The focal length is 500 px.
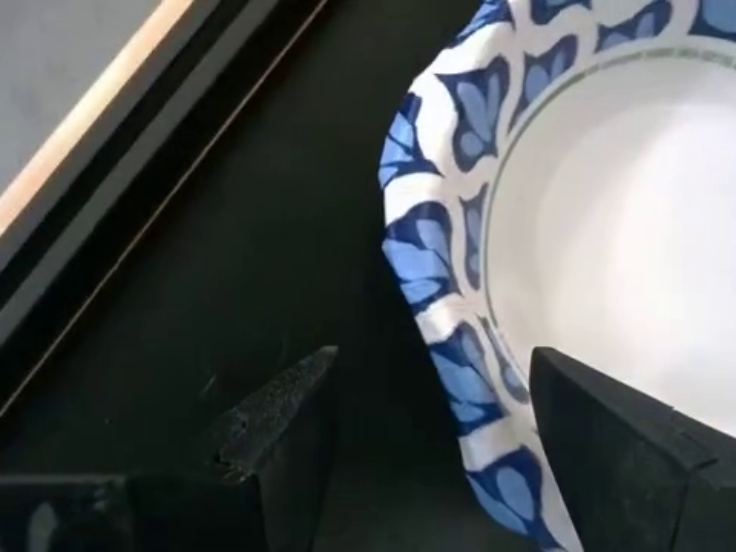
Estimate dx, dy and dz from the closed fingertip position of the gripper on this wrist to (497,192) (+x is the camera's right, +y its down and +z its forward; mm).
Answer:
(20, -43, 25)

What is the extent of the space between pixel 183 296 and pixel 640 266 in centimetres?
13.3

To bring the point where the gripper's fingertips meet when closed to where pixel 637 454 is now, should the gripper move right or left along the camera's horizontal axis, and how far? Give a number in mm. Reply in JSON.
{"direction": "right", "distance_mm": 21}

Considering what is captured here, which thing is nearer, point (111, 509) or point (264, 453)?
point (111, 509)

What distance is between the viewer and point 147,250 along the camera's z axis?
150mm

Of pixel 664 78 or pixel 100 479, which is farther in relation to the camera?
pixel 664 78

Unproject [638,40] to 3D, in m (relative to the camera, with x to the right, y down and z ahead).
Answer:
(0.077, -0.067, 0.137)

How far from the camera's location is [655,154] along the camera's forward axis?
0.469ft

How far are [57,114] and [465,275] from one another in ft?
0.419

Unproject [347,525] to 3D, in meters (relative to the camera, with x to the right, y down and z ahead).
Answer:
(-0.006, 0.070, 0.139)

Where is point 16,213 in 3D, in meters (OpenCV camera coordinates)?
(-0.097, -0.017, 0.141)

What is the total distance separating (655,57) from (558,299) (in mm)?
77

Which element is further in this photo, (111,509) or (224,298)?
(224,298)

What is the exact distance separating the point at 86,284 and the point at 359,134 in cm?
9.1

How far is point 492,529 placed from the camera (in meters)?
0.137

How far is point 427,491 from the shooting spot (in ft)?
0.456

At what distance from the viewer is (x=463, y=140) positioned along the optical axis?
0.375ft

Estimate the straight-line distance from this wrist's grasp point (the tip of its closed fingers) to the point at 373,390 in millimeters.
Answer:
39

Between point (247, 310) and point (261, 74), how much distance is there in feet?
0.236

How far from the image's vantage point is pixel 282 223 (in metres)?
0.149

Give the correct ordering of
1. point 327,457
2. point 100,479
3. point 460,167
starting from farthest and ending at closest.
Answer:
1. point 460,167
2. point 327,457
3. point 100,479

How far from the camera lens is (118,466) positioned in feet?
0.469

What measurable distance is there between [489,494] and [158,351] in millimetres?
100

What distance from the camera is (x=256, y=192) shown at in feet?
0.492

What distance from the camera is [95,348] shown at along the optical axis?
14.7cm

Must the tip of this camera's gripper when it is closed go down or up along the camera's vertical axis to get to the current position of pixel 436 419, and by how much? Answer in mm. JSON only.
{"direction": "down", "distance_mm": 21}

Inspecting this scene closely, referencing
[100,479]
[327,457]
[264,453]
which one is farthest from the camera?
[327,457]
